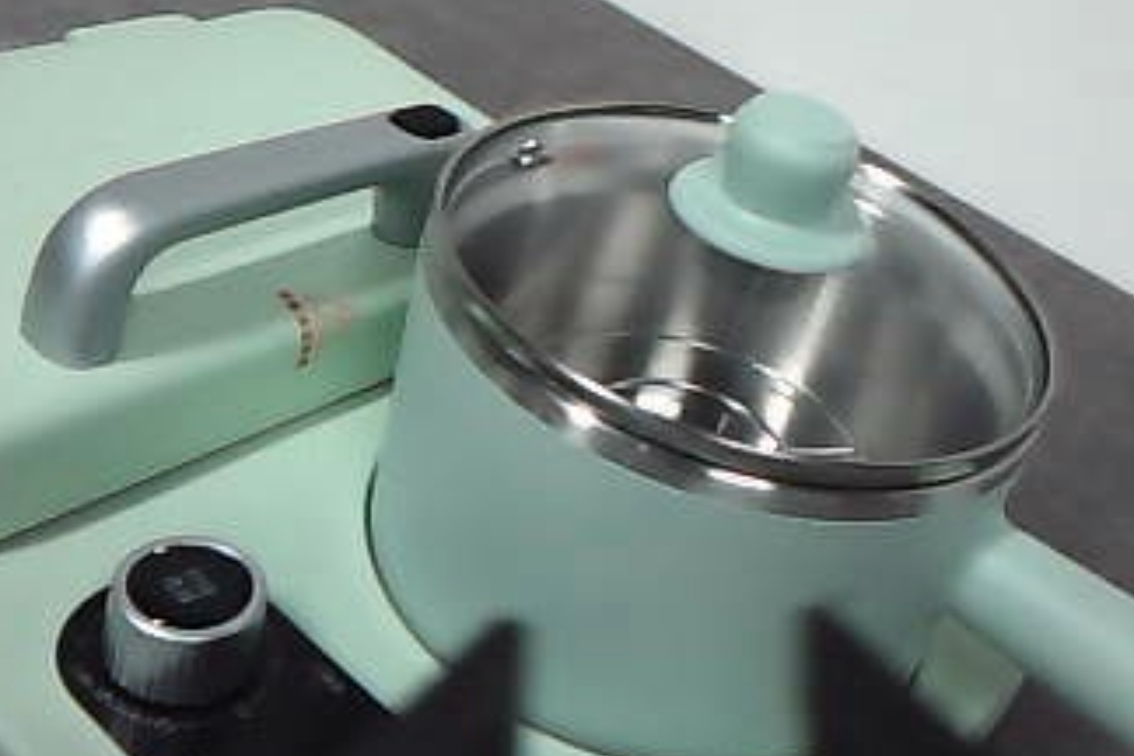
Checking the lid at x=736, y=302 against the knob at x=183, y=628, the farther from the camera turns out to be the lid.
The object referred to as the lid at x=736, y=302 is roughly 6.0 inches long.
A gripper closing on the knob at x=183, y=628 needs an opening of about 1.2 inches.
